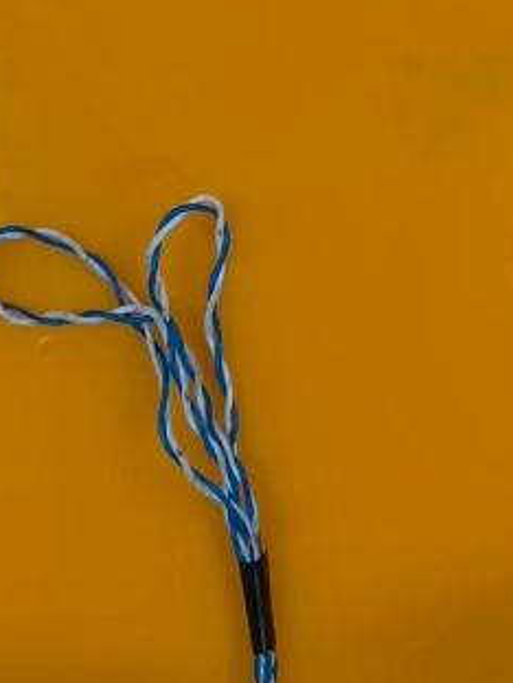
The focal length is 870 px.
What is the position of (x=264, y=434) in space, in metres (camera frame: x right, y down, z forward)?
(0.001, 0.017, 0.157)

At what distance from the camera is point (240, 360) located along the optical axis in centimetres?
15.5

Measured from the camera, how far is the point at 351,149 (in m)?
0.15

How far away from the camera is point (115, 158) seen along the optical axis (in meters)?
0.15

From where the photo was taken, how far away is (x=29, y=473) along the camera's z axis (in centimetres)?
15.9

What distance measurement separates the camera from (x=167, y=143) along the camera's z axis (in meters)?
0.15

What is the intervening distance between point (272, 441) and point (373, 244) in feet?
0.13

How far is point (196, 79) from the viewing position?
148 millimetres

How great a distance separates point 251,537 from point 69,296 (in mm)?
53

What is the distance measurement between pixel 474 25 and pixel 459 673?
0.12 metres

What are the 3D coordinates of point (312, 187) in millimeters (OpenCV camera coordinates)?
(10, -26, 150)

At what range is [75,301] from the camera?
15.3 centimetres

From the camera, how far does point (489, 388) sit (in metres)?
0.16

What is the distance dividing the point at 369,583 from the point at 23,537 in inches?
2.60

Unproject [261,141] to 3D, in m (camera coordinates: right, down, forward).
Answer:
(0.001, -0.033, 0.149)

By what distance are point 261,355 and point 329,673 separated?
0.07m

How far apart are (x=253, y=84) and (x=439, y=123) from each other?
0.03 meters

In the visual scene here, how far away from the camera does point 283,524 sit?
160 millimetres
